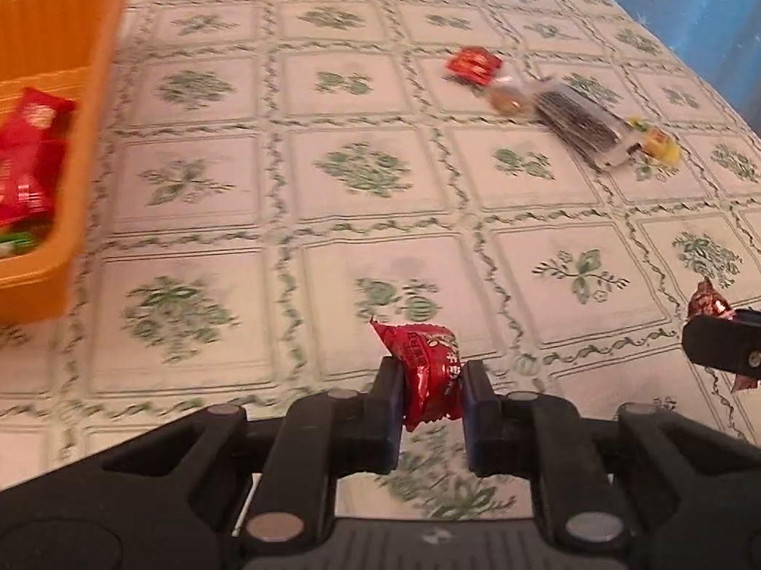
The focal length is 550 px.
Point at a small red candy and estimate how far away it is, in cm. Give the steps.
Pixel: (471, 64)
Endpoints: (452, 55), (496, 77)
Apparent size = sqrt((496 - 452)^2 + (77 - 55)^2) = 49 px
Real size: about 3.7 cm
Distance = focal length * real size / apparent size = 550 * 3.7 / 49 = 41.5 cm
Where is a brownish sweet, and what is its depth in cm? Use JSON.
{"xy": [509, 101], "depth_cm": 37.3}
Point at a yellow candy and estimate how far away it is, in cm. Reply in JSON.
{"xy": [657, 147], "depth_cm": 37.6}
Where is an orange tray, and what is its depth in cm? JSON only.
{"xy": [107, 16], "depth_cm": 26.2}
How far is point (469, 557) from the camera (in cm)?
5.6
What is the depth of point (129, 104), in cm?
31.0
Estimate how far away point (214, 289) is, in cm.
23.8
